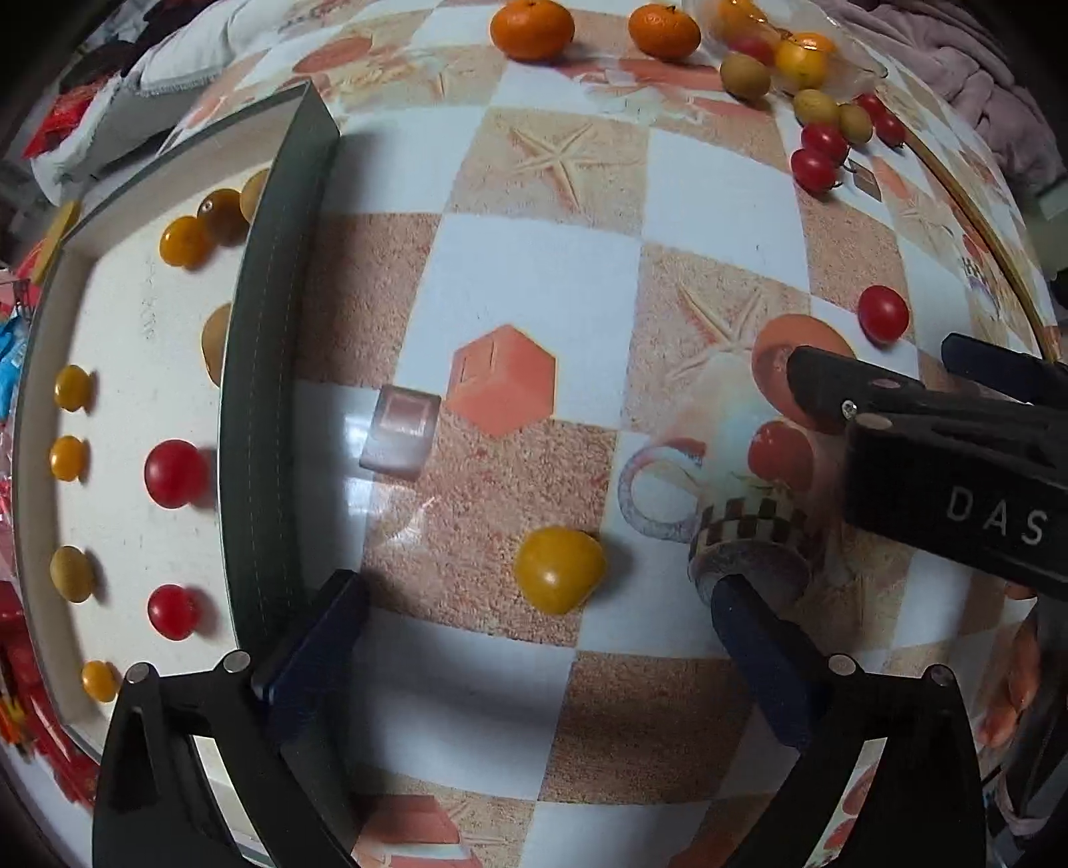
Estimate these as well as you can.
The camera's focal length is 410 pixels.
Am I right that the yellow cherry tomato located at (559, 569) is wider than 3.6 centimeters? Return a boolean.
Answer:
false
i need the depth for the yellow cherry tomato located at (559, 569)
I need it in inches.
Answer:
3.7
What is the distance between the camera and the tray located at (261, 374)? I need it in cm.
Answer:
9.5
